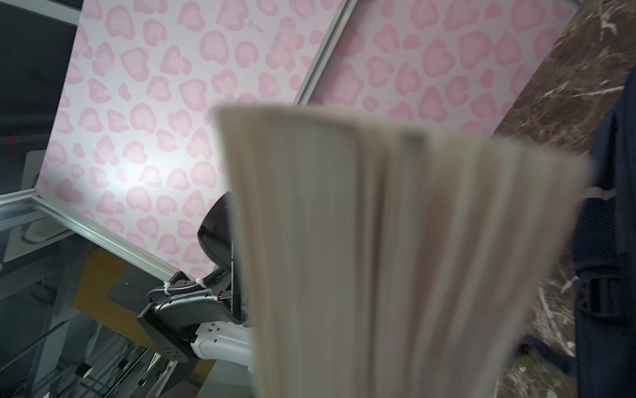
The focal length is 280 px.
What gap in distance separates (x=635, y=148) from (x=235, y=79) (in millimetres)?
687

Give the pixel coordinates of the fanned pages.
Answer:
(373, 274)

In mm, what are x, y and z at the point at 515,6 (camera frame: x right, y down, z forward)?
(416, -380, 564)

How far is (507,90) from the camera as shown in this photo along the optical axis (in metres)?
0.608

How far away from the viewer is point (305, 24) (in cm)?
63.0

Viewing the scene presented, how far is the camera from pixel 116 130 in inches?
29.77

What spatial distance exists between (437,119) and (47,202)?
3.481 feet

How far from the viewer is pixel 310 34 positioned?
633mm

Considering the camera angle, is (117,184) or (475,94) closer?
(475,94)

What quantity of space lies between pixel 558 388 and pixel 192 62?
814mm

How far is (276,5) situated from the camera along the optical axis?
0.631 metres

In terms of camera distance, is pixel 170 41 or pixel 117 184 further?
pixel 117 184

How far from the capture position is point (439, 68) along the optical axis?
620mm

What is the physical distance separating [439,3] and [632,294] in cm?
61.6

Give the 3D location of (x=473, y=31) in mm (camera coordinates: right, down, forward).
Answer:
(340, -341, 590)

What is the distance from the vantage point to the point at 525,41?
1.896ft

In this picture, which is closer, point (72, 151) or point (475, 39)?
point (475, 39)

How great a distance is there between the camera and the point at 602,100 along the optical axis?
0.334 metres
